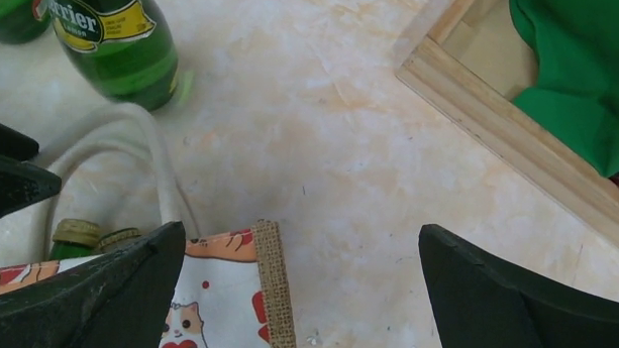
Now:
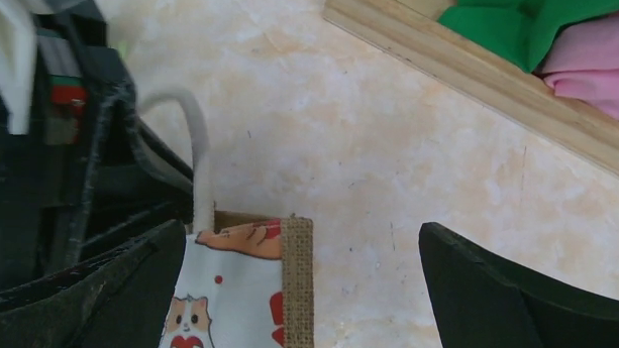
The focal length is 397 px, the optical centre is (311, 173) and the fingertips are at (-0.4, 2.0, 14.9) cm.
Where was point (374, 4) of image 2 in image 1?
[457, 79]
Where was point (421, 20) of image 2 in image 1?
[502, 104]
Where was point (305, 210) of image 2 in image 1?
[348, 280]
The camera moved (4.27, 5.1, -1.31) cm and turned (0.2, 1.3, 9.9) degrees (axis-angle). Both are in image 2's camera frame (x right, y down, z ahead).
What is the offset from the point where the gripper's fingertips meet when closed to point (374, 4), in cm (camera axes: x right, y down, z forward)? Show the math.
In image 1: (457, 79)
Lens distortion: small
Without the rotation = (457, 79) rotated by (-0.2, -1.3, -9.9) degrees = (429, 58)
Disparity in x = 429 - 374 = 55 px
Pixels from centre = 429 - 311 = 118 px
Depth = (focal length * move right - pixels from centre * move ahead) / disparity = (397 * 4.27 - 118 * (-1.31)) / 55 = (1695.19 - (-154.58)) / 55 = 1849.77 / 55 = 33.6 cm
Right of the camera = (x - centre x) * depth / focal length = (374 - 311) * 33.6 / 397 = 5.3 cm
Down from the camera = (y - centre y) * depth / focal length = (4 - 173) * 33.6 / 397 = -14.3 cm
Offset = (right, down, depth) - fingertips = (5.3, -14.3, 33.6) - (-0.4, 2.0, 14.9) = (5.7, -16.3, 18.7) cm
Between the fingers? no
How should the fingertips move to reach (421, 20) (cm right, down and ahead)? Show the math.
In image 1: (502, 104)
Lens distortion: small
Without the rotation = (502, 104) rotated by (-0.2, -1.3, -9.9) degrees = (477, 75)
Disparity in x = 477 - 421 = 56 px
Pixels from centre = 477 - 311 = 166 px
Depth = (focal length * move right - pixels from centre * move ahead) / disparity = (397 * 4.27 - 166 * (-1.31)) / 56 = (1695.19 - (-217.46)) / 56 = 1912.65 / 56 = 34.2 cm
Right of the camera ≈ 9.5 cm
Down from the camera ≈ -13.4 cm
Offset = (right, down, depth) - fingertips = (9.5, -13.4, 34.2) - (-0.4, 2.0, 14.9) = (9.9, -15.4, 19.3) cm
Between the fingers? no
